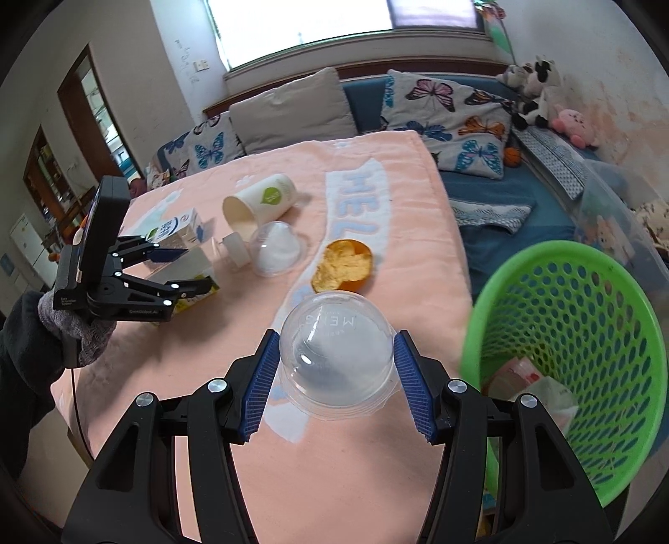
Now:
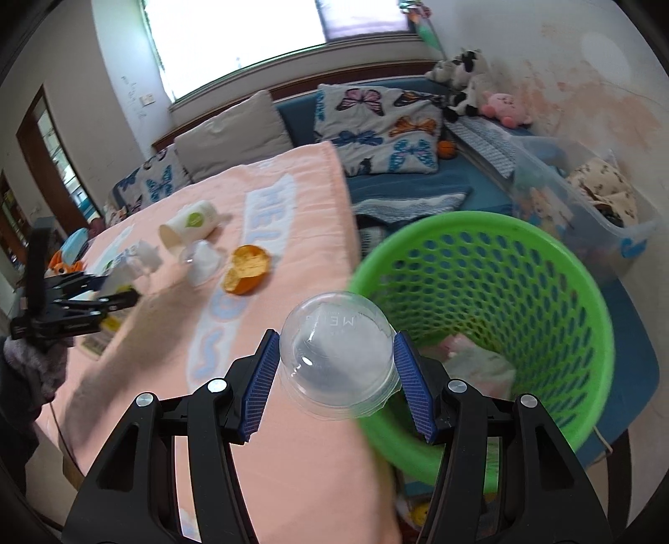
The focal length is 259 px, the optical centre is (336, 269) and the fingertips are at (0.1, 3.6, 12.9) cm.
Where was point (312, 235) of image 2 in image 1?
[419, 238]
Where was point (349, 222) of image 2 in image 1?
[455, 229]
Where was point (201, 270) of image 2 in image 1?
[278, 258]
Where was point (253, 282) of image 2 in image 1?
[355, 286]
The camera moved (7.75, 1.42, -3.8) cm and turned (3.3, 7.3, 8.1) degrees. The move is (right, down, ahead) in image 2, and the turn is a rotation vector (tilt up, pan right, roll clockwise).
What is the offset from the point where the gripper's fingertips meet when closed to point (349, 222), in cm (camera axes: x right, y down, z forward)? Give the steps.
In image 1: (455, 229)
Lens distortion: too large to triangulate
Depth ≈ 32.7 cm
Right of the camera ≈ 1.7 cm
Down from the camera ≈ -6.1 cm
From the fingertips = (right, down, depth) - fingertips = (1.7, -6.1, 32.7) - (0.1, 3.6, 12.9) = (1.6, -9.7, 19.8) cm
Between the fingers? no
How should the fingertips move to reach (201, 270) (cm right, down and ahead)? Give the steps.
In image 1: (278, 258)
Lens distortion: too large to triangulate
Depth ≈ 30.6 cm
Right of the camera ≈ -17.7 cm
Down from the camera ≈ 0.0 cm
From the fingertips = (right, down, depth) - fingertips = (-17.7, 0.0, 30.6) - (0.1, 3.6, 12.9) = (-17.8, -3.6, 17.7) cm
Between the fingers? no
